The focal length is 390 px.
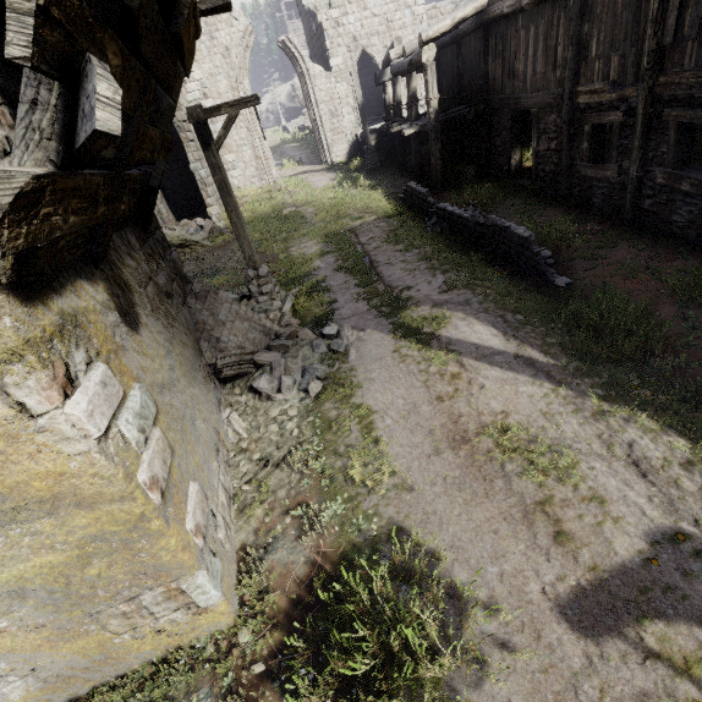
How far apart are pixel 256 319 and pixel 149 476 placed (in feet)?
17.8

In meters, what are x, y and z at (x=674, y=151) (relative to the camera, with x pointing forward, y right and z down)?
(8.08, 6.64, -4.11)

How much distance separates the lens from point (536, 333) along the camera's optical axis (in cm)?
681

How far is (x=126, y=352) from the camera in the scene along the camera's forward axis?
4008 millimetres

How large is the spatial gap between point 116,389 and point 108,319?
85 centimetres

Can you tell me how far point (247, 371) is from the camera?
7.79 metres

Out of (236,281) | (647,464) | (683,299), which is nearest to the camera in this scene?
(647,464)

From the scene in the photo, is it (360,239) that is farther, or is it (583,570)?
(360,239)

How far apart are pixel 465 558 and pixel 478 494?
2.62 ft

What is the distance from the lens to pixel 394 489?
5.02 m

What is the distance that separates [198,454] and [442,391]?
365cm

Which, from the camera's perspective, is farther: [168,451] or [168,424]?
[168,424]

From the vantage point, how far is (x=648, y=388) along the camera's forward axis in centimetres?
542

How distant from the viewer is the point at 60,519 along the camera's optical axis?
10.2 ft

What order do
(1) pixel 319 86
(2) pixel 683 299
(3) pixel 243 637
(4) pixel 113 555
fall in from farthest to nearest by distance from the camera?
(1) pixel 319 86 → (2) pixel 683 299 → (3) pixel 243 637 → (4) pixel 113 555

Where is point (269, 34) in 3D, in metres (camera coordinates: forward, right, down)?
(61.09, -12.74, -49.44)

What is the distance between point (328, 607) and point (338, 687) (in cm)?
64

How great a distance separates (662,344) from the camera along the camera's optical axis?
229 inches

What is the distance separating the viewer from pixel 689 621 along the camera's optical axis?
327 cm

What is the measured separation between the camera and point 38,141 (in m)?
2.62

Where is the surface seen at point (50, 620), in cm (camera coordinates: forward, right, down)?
(351, -270, 243)

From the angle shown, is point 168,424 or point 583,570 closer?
point 583,570

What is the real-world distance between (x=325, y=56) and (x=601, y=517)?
26.9 meters
